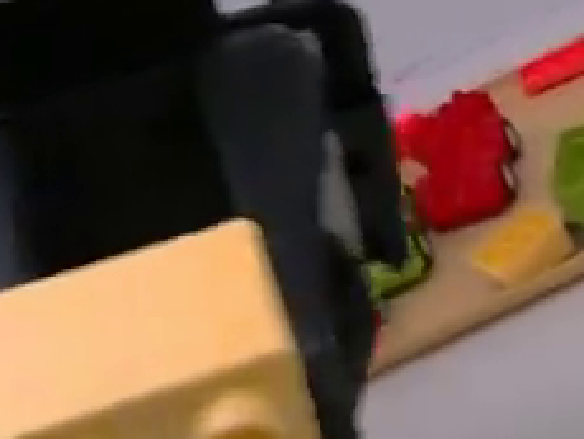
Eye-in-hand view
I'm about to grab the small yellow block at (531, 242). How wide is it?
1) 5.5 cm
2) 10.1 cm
1)
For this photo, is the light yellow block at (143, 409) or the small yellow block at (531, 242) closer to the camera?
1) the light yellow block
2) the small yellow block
1)
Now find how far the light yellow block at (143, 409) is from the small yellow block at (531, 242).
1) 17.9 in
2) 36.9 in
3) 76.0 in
1)
